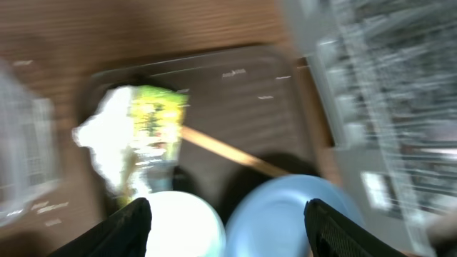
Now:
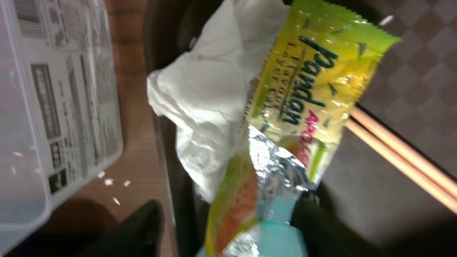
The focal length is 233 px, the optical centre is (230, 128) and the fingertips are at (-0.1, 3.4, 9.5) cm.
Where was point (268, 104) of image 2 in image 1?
[140, 130]
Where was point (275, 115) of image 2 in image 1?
[144, 134]
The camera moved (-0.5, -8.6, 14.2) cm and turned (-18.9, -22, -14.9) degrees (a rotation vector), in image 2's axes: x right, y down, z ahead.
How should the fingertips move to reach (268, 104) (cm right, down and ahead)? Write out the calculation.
Same point in image 1: (140, 130)
Lens distortion: small
Without the rotation = (140, 130) rotated by (18.9, 22, 14.9) degrees = (243, 41)
Shift in y = 41 − 104 = -63 px
Pixels from centre = 41 − 128 = -87 px
Depth = (focal length × move down − pixels from centre × move ahead) / shift = (233 × (-8.6) − (-87) × 14.2) / (-63) = (-2003.8 − (-1235.4)) / (-63) = -768.4 / (-63) = 12.2 cm
Right of the camera = (x − centre x) × depth / focal length = (268 − 230) × 12.2 / 233 = 2.0 cm
Down from the camera = (y − centre y) × depth / focal length = (104 − 128) × 12.2 / 233 = -1.3 cm
Offset = (right, down, depth) − fingertips = (2.0, -1.3, 12.2) − (-0.1, 3.4, 9.5) = (2.1, -4.7, 2.7) cm
Is that point where the fingertips would close? no
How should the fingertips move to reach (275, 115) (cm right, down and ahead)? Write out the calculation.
Same point in image 1: (144, 134)
Lens distortion: small
Without the rotation = (144, 134) rotated by (18.9, 22, 14.9) degrees = (246, 46)
Shift in y = 46 − 115 = -69 px
Pixels from centre = 46 − 128 = -82 px
Depth = (focal length × move down − pixels from centre × move ahead) / shift = (233 × (-8.6) − (-82) × 14.2) / (-69) = (-2003.8 − (-1164.4)) / (-69) = -839.4 / (-69) = 12.2 cm
Right of the camera = (x − centre x) × depth / focal length = (275 − 230) × 12.2 / 233 = 2.4 cm
Down from the camera = (y − centre y) × depth / focal length = (115 − 128) × 12.2 / 233 = -0.7 cm
Offset = (right, down, depth) − fingertips = (2.4, -0.7, 12.2) − (-0.1, 3.4, 9.5) = (2.5, -4.1, 2.7) cm
Is that point where the fingertips would close? no
